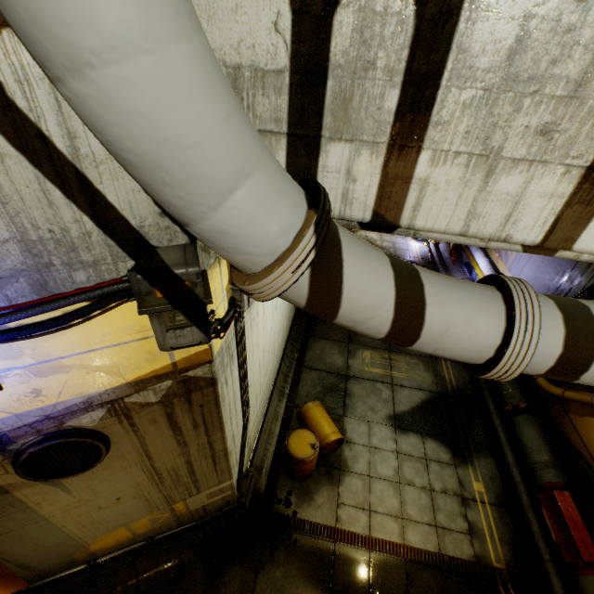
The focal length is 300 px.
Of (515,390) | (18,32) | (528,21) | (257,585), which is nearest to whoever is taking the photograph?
(18,32)

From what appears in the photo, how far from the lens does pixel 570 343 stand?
1591mm

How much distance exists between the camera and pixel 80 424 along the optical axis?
3107 millimetres

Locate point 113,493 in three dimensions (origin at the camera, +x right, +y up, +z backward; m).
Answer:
(-2.53, -2.71, -4.09)

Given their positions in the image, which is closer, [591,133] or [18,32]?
[18,32]

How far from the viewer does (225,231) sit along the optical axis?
118 cm

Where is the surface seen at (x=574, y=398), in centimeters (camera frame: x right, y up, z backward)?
(670, -246, -718)

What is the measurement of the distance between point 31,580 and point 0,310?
5318 mm

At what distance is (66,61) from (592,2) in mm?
1979

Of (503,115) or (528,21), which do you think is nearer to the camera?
(528,21)

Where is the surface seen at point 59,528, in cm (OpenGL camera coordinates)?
(-324, -316, -406)

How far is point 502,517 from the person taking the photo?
22.9ft

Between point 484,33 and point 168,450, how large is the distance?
196 inches

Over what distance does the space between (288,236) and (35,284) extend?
6.76 feet

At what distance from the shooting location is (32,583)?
14.9ft

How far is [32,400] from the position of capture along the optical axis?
2.70 m

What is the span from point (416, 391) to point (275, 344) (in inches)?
204

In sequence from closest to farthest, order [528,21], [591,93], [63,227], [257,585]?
1. [528,21]
2. [591,93]
3. [63,227]
4. [257,585]

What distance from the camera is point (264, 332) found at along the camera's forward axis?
604 cm

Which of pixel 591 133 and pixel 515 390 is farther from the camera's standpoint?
pixel 515 390

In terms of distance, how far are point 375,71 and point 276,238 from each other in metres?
1.04

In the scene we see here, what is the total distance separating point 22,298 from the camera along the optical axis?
2164mm

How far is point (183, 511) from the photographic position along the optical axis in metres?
5.33
